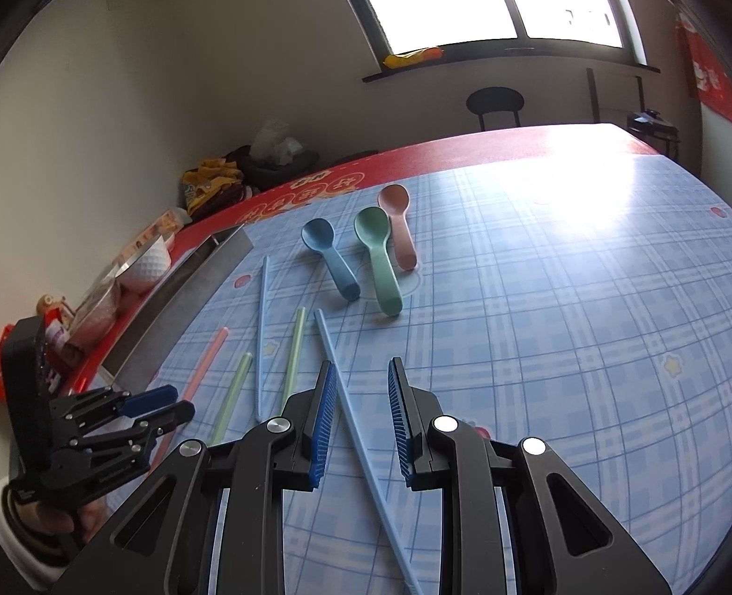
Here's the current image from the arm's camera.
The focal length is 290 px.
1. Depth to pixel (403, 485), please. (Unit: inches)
Roughly 4.5 inches.
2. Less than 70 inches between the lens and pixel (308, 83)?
yes
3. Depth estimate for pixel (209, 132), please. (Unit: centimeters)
Around 110.3 centimeters.
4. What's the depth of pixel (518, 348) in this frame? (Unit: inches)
I'd estimate 5.8 inches.
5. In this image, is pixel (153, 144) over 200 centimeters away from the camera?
no
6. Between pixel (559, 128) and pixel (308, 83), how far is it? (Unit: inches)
approx 42.3 inches
